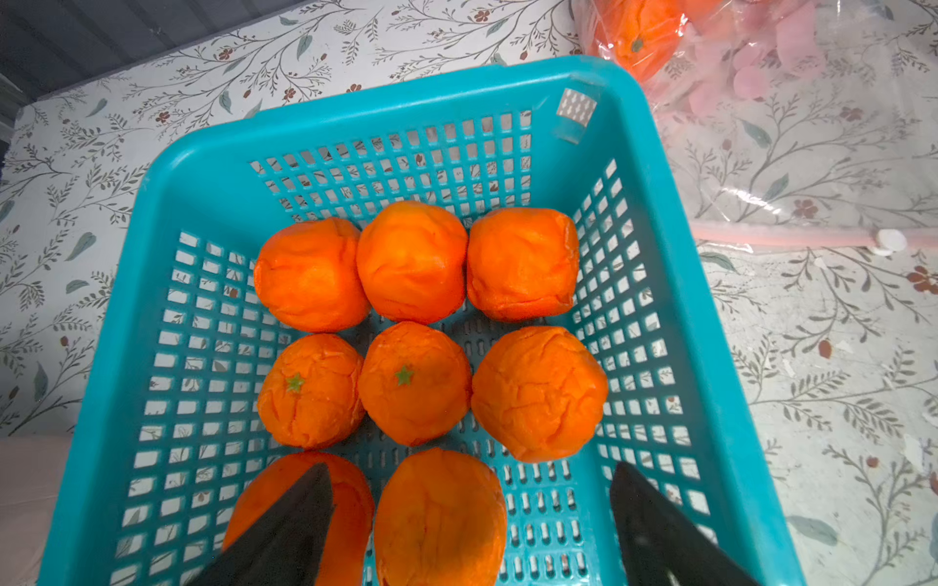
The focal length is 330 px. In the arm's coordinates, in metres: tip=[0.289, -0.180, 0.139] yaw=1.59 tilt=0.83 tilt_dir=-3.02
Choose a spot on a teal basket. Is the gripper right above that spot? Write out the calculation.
Teal basket: pixel (385, 95)
Spot straight below the gripper: (489, 448)
Gap right in the image ~ -0.044 m
Gap up in the image ~ 0.161 m
Image right, in the arm's axes = (cos(yaw), sin(yaw)) = (cos(1.59), sin(1.59)) = (-0.019, 1.000)
Image up, in the arm's axes = (-sin(yaw), cos(yaw)) = (-1.000, -0.019)
Move = gap right * image right + gap up * image up = -0.044 * (-0.019, 1.000) + 0.161 * (-1.000, -0.019) = (-0.160, -0.047) m
Goal = tip + move = (0.289, -0.180) + (-0.160, -0.047) = (0.129, -0.227) m
Length of the move = sqrt((-0.160)**2 + (-0.047)**2) = 0.167 m
Lined up (within 0.02 m)? 0.167 >= 0.02, so no
